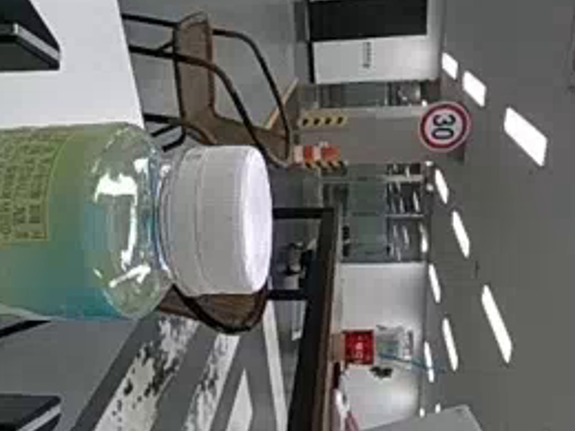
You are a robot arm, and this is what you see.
Q: From this photo, how wide is the round sign at (445, 120)? Answer in metres.
A: about 0.46 m
Q: Checking: how far is the round sign at (445, 120) from my camera right now? Answer in metres.
A: about 4.45 m
Q: Depth estimate for the bottle at (51, 224), please. Answer in metres.
A: about 0.11 m
